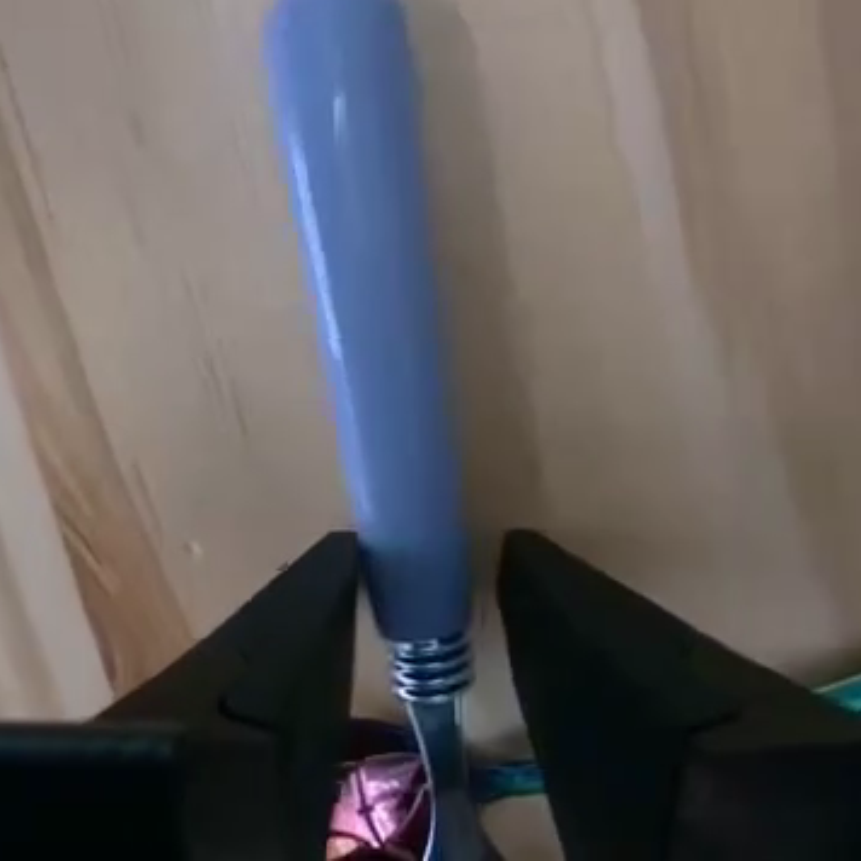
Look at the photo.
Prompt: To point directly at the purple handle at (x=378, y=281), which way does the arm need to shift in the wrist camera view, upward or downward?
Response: I'd say up.

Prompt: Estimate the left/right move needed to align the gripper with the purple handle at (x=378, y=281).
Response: For the purple handle at (x=378, y=281): 9 millimeters left.

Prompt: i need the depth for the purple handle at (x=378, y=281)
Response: Maybe 86 millimeters.

